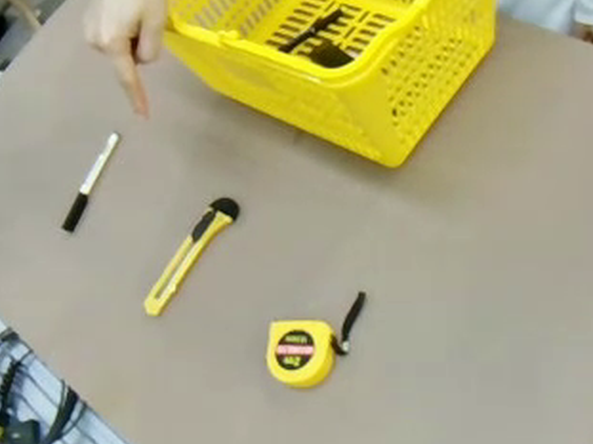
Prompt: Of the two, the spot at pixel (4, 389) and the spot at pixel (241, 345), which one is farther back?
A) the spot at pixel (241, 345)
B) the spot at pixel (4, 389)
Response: B) the spot at pixel (4, 389)

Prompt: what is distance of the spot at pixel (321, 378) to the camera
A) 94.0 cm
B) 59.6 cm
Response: B) 59.6 cm

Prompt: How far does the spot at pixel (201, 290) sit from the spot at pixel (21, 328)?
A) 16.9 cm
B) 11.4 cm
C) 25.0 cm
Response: C) 25.0 cm

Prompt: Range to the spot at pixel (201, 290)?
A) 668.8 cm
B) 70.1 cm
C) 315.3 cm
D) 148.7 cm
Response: B) 70.1 cm

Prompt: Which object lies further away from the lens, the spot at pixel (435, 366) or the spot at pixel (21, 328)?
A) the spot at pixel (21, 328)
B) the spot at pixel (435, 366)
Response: A) the spot at pixel (21, 328)

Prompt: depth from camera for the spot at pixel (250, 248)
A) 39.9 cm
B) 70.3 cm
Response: B) 70.3 cm

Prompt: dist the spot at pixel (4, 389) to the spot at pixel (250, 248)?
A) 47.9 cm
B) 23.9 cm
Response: A) 47.9 cm

